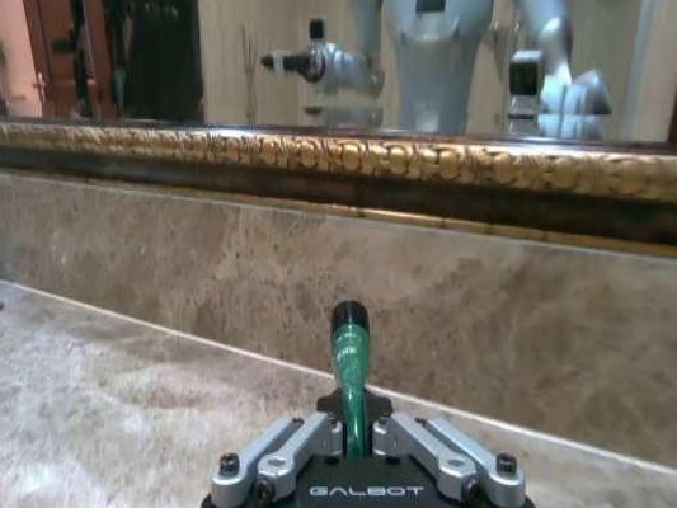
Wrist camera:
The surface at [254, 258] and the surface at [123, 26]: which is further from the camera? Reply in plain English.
The surface at [123, 26], by depth.
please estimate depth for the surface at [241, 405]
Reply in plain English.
Around 37.5cm.
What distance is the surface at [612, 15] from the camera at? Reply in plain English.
208.2cm.
